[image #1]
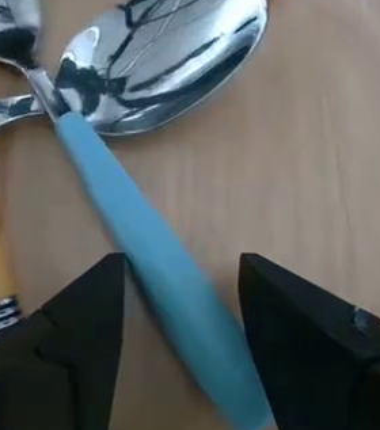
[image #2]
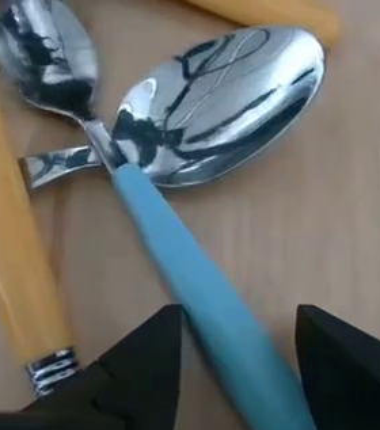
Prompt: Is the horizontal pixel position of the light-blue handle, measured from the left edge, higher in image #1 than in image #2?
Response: No.

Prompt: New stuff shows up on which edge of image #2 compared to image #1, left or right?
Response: Left.

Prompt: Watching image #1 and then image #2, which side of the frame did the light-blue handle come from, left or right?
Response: Left.

